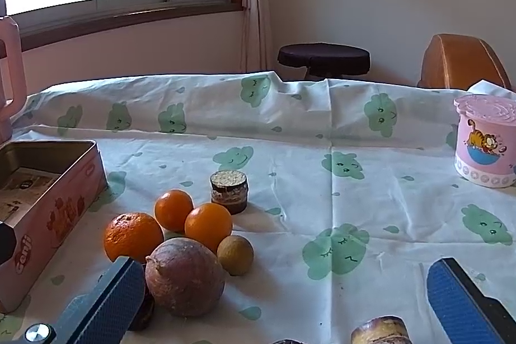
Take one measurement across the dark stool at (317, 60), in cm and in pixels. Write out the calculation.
Actual size ≈ 56.2 cm
Endpoints: (280, 63), (369, 58)
Size in the image = √((369 − 280)² + (63 − 58)²) = 89 px
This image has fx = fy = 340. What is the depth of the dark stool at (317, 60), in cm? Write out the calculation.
Distance from the camera = focal length × actual size ÷ size in the image = 340 × 56.2 ÷ 89 = 214.7 cm
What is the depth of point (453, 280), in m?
0.092
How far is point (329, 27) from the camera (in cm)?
241.1
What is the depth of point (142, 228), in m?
0.225
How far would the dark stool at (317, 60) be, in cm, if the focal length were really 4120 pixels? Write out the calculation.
Distance from the camera = focal length × actual size ÷ size in the image = 4120 × 56.2 ÷ 89 = 2601.6 cm
